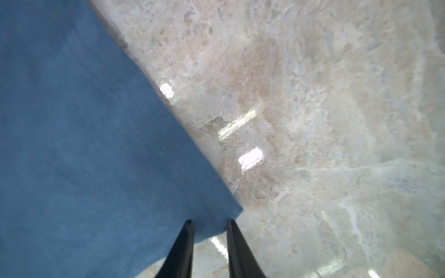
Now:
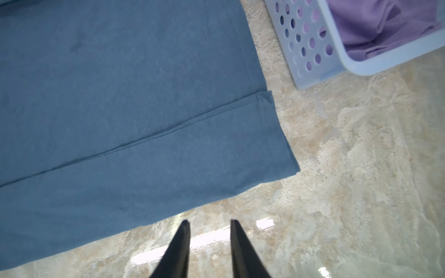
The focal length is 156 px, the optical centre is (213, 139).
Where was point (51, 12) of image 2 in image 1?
out of view
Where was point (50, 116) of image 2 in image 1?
out of view
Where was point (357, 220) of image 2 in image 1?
[301, 108]
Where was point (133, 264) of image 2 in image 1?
out of view
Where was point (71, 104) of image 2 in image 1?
out of view
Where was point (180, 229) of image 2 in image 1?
on the gripper
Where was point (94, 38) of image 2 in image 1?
out of view
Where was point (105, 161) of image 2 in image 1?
out of view
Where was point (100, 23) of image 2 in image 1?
out of view
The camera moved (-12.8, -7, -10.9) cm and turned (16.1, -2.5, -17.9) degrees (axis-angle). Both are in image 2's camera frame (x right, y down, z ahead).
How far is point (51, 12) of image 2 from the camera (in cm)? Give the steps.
Match in image 1: out of view, so can't triangulate
Estimated depth ≈ 20.9 cm
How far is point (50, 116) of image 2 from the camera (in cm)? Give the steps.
Match in image 1: out of view, so can't triangulate
Estimated depth ≈ 20.6 cm
